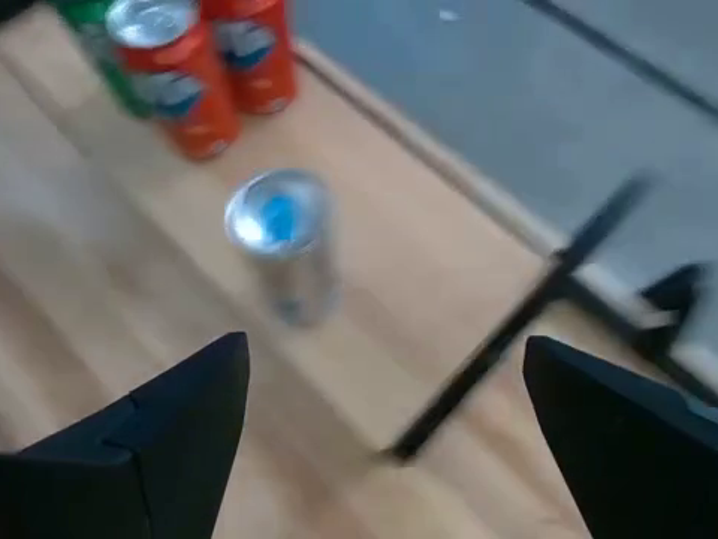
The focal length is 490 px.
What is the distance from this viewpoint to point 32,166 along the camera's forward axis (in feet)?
1.51

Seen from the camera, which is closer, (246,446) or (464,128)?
(246,446)

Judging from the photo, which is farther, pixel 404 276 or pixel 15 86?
pixel 15 86

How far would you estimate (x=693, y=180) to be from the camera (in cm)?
141.1

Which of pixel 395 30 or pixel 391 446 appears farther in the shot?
pixel 395 30

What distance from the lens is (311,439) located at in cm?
37.7

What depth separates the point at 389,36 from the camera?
5.307 feet

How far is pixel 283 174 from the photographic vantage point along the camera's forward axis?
254 millimetres

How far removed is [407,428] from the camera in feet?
1.13

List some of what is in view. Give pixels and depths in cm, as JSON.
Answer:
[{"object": "blue-and-silver can", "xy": [280, 243], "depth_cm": 24.6}]

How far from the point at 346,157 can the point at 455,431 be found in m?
0.24

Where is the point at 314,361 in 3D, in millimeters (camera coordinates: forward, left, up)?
(354, 32, -67)

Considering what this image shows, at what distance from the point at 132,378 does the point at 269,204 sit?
23.1cm

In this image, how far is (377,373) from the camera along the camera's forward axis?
350mm

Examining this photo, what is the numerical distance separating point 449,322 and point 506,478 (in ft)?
0.42

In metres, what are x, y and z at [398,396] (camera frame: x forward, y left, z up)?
(0.343, -0.028, -0.090)

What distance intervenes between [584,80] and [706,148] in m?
0.42

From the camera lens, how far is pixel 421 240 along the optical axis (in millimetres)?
391
